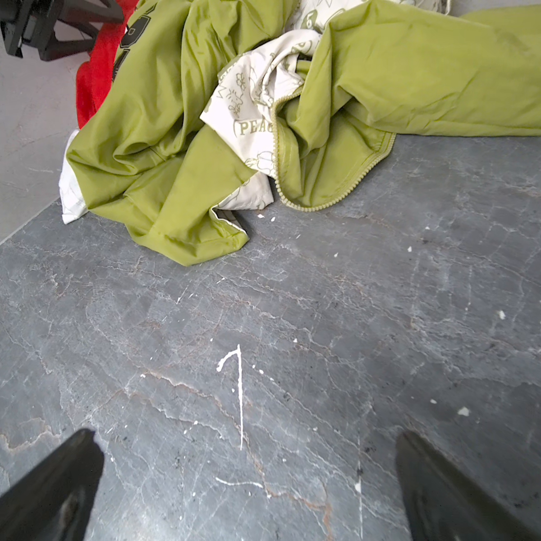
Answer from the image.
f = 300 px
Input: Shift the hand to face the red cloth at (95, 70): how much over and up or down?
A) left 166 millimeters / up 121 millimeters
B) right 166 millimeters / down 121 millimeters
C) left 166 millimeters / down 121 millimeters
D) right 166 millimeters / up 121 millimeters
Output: A
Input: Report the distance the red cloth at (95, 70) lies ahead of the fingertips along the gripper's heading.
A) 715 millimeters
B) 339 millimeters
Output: B
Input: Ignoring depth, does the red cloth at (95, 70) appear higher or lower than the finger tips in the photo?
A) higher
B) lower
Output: A
